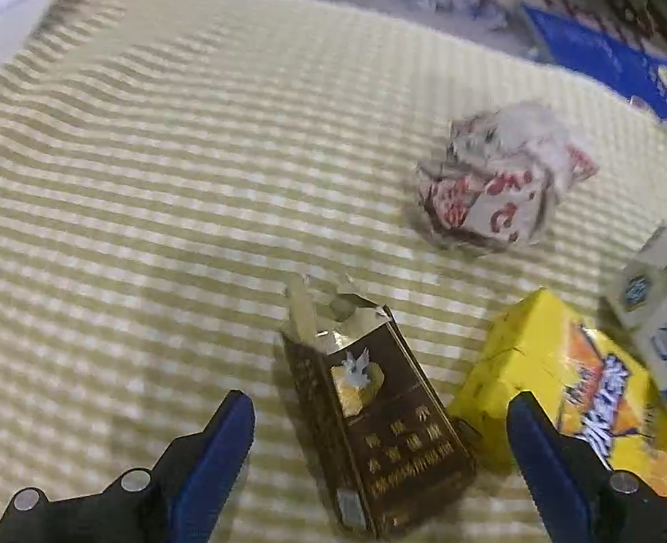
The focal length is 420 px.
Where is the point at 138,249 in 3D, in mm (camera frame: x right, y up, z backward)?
(-83, 10, -163)

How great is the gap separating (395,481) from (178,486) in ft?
0.234

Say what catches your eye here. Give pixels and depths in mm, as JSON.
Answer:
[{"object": "brown box", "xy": [378, 419], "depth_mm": 121}]

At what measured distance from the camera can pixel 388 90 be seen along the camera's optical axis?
0.734ft

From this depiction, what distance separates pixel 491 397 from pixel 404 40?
0.238m

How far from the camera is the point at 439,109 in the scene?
22.3 cm

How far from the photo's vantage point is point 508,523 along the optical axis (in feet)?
0.434

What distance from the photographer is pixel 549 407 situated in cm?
11.8

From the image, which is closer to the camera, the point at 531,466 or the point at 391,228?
the point at 531,466

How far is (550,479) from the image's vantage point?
2.96 inches

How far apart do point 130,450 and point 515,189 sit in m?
0.175

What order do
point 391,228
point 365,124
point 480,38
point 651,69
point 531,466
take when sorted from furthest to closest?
point 651,69 > point 480,38 > point 365,124 > point 391,228 > point 531,466

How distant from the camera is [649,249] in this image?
0.156m

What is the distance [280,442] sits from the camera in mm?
139

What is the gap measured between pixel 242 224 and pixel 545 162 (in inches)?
4.99

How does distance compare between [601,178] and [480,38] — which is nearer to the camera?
[601,178]

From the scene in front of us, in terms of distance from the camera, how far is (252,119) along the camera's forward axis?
20.0 centimetres

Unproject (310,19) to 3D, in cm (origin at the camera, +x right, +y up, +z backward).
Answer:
(-2.0, 17.2, -24.8)
